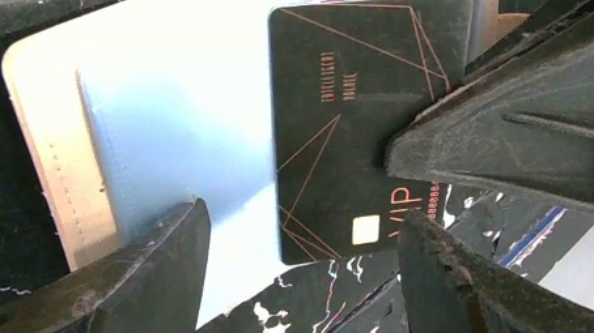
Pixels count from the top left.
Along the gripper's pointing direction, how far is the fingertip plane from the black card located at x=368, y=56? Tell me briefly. About 3.2 centimeters.
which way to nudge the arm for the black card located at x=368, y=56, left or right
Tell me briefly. Right, I think.
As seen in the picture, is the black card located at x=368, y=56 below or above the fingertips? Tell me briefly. In the picture, the black card located at x=368, y=56 is above the fingertips.
